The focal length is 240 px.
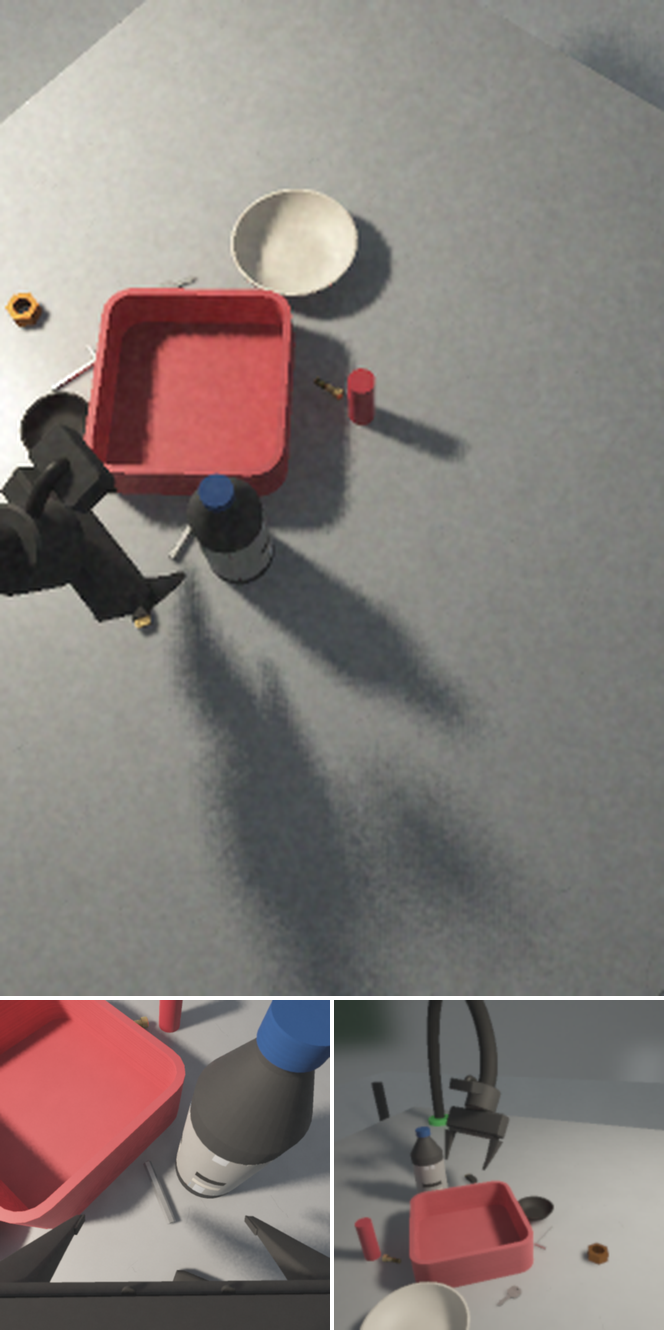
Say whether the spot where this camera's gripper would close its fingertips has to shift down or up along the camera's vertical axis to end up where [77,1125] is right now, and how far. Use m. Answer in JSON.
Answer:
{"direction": "up", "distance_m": 0.076}

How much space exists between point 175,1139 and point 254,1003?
0.780ft

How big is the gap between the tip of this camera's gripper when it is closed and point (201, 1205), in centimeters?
8.6

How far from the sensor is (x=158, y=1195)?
23.0cm

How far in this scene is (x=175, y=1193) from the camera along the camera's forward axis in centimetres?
23.9

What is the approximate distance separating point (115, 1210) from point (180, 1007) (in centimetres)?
24.3

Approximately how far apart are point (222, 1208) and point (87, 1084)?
0.201 metres

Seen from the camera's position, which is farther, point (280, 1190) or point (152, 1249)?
point (280, 1190)

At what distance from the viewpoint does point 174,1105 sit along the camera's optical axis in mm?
230

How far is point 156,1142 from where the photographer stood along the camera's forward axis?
25.6cm

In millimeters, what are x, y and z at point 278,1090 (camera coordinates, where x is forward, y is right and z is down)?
(103, 49, -32)

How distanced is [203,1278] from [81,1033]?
307mm

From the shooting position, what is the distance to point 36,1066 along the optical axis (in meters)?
0.275

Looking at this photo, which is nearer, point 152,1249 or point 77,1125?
point 152,1249

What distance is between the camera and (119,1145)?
0.625ft

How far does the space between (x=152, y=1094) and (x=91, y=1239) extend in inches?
6.54

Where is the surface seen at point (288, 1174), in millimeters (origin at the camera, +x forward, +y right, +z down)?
(251, 130, 10)

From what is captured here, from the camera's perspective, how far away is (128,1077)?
277mm

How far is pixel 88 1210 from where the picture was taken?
0.751 feet

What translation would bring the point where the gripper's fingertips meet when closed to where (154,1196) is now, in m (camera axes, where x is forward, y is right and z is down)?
(0.079, -0.012, -0.003)

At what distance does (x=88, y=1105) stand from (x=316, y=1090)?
26.8cm

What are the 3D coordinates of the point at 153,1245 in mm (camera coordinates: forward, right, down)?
(222, -11, 75)

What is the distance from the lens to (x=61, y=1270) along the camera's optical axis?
211 millimetres

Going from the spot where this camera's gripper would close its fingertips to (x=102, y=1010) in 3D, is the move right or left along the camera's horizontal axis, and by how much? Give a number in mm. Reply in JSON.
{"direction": "left", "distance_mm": 64}
